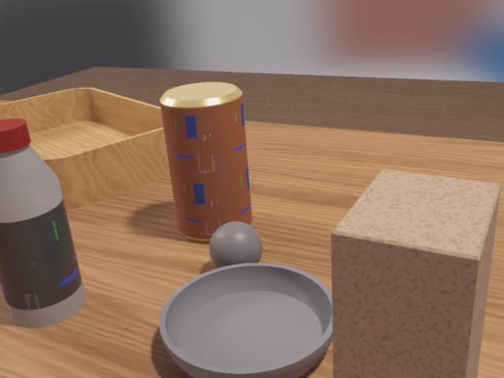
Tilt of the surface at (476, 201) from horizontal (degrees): 0
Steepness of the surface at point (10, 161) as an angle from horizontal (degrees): 64
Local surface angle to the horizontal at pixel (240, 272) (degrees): 81
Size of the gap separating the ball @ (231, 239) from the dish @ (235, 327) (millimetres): 5
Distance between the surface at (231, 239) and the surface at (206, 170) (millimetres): 67
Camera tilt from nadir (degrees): 66
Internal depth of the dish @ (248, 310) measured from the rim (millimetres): 17
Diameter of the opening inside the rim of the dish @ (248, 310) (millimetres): 101
